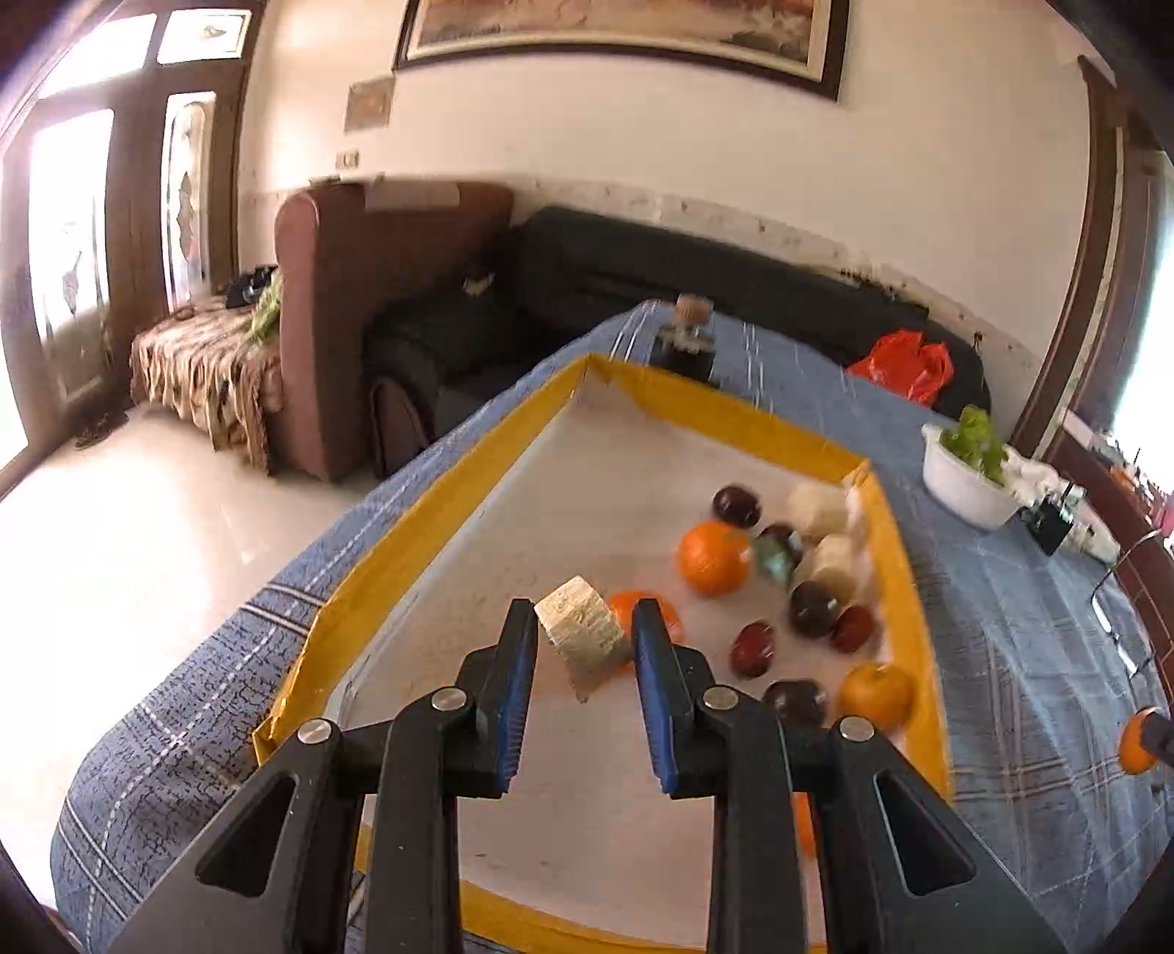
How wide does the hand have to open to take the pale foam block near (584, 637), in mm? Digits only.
16

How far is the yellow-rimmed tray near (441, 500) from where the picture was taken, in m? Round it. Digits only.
0.18

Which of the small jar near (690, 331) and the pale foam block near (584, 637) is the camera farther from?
small jar

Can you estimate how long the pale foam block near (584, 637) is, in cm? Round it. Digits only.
3

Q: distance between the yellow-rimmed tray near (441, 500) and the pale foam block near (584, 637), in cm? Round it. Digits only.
10

